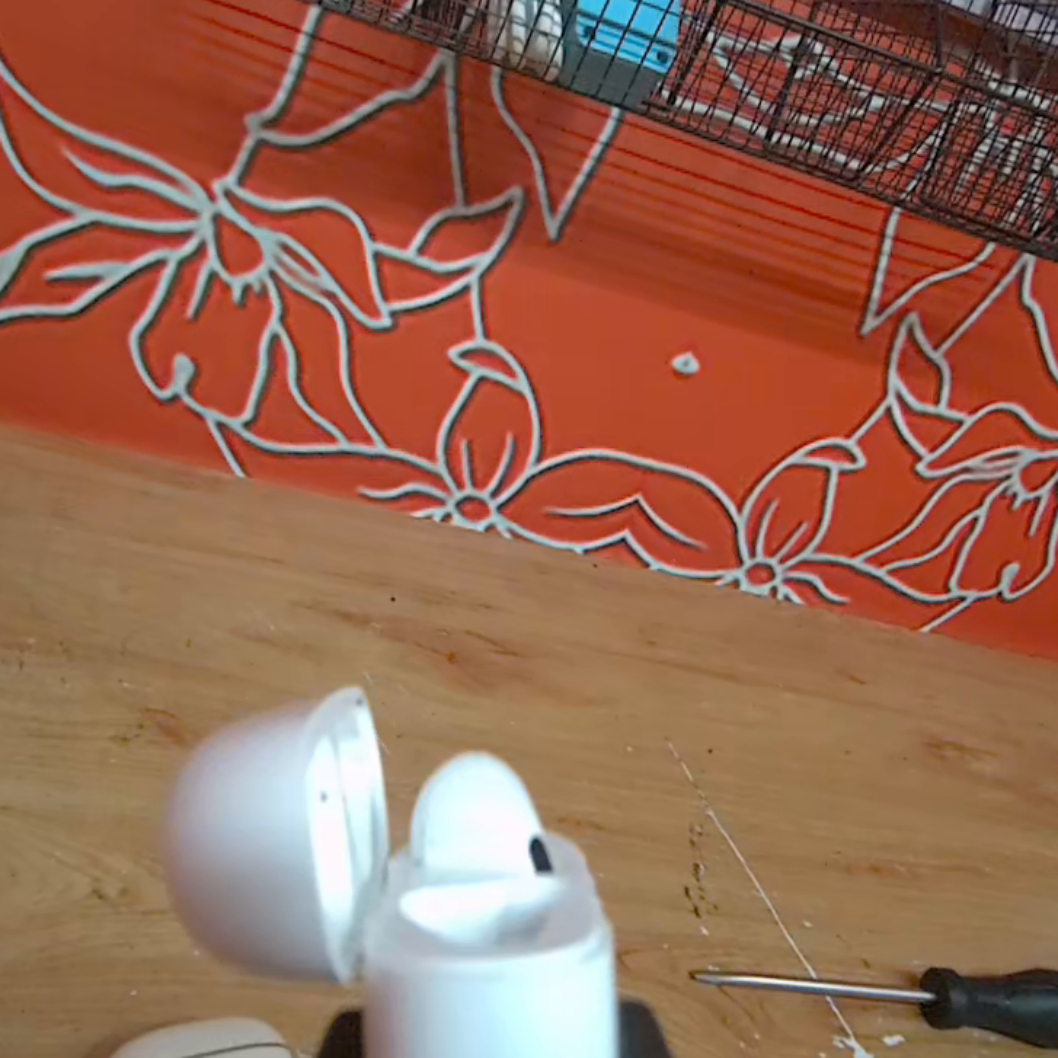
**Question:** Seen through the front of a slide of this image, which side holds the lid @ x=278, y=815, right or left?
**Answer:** left

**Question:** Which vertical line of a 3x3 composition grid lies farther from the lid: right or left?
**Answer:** right

